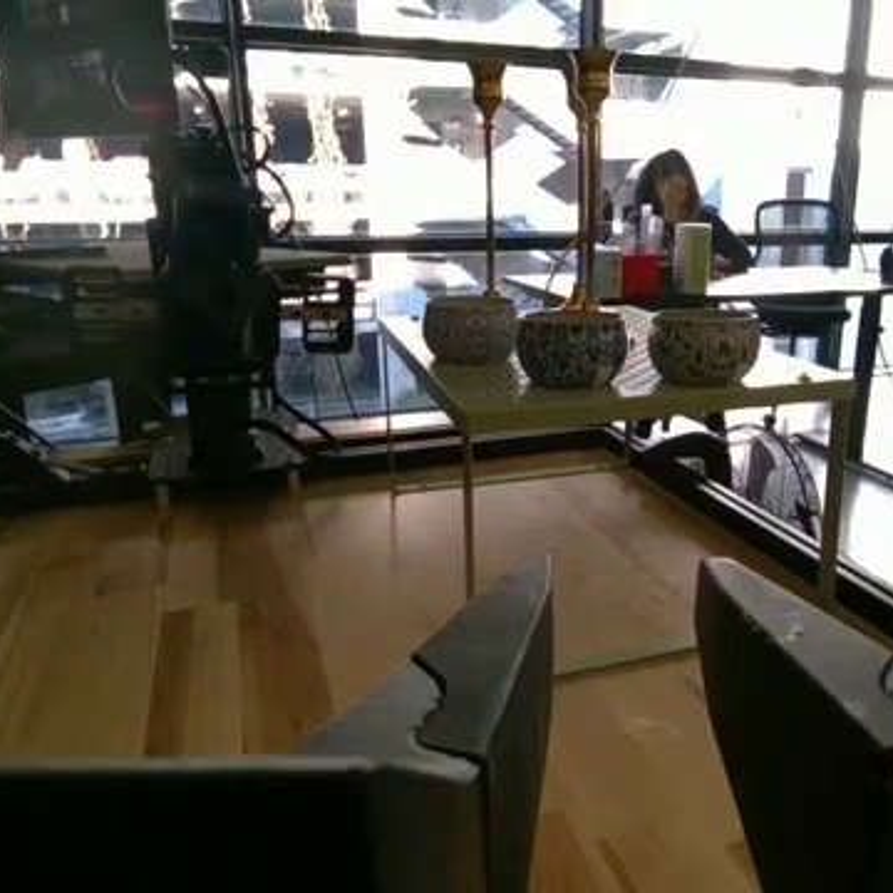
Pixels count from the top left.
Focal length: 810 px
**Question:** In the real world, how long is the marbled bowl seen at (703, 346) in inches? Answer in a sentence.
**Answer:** The object referred to as the marbled bowl seen at (703, 346) is roughly 2.4in long.

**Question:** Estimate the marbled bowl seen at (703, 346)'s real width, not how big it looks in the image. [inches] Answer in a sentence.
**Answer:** A gripper closing on the marbled bowl seen at (703, 346) needs an opening of about 1.6in.

